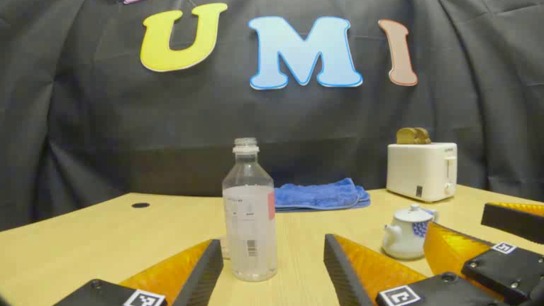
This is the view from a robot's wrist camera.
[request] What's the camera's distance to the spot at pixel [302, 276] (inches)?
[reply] 11.2 inches
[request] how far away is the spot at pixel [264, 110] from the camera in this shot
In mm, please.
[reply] 719 millimetres
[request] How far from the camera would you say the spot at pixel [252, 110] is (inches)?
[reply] 28.3 inches
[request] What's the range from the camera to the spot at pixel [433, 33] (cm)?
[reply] 71.8 centimetres
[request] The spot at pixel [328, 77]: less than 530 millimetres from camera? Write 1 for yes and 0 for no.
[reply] 0
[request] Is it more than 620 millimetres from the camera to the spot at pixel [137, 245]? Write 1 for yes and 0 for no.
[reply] 0
